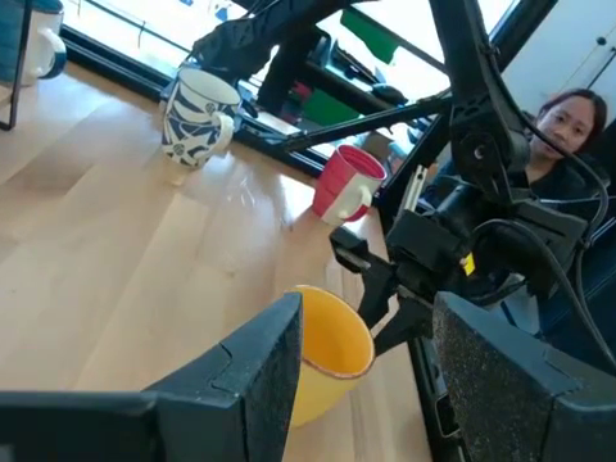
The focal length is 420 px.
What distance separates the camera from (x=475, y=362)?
0.080 metres

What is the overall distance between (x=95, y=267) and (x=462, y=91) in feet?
1.254

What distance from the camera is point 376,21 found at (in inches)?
131.09

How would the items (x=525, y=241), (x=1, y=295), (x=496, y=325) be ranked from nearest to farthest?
(x=496, y=325) < (x=1, y=295) < (x=525, y=241)

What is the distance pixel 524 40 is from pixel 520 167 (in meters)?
0.327

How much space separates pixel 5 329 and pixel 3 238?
0.309ft

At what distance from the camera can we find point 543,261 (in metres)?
0.351

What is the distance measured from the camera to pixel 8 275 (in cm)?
34.2

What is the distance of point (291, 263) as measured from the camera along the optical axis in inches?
20.99

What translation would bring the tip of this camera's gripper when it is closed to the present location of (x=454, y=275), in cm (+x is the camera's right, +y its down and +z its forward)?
(11.3, 1.9, 24.9)

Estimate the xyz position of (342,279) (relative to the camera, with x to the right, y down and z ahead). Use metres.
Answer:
(0.047, 0.065, 0.561)

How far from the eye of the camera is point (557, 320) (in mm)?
2502

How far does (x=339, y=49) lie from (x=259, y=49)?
0.646 m

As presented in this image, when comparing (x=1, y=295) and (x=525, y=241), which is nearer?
(x=1, y=295)

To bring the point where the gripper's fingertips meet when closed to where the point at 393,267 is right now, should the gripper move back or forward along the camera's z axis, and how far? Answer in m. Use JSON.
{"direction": "forward", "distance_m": 0.276}

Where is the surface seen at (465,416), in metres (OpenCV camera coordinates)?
(0.033, 0.039, 0.084)

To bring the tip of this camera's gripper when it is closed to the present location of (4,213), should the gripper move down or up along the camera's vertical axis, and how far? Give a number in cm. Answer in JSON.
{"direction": "up", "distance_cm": 3.6}

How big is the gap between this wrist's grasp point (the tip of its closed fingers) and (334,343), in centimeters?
26.1

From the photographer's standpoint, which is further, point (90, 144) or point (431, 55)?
point (431, 55)

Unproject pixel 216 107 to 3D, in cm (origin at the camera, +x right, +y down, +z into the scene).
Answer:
(-11.3, -15.4, 52.3)

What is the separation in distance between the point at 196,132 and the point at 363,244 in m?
0.273

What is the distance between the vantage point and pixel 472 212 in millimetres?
389

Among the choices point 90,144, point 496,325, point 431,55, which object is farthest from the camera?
point 431,55

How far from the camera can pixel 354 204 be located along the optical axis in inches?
23.66

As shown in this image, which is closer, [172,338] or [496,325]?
[496,325]

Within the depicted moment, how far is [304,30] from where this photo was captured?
573 millimetres

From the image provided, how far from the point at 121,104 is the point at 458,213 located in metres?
0.503
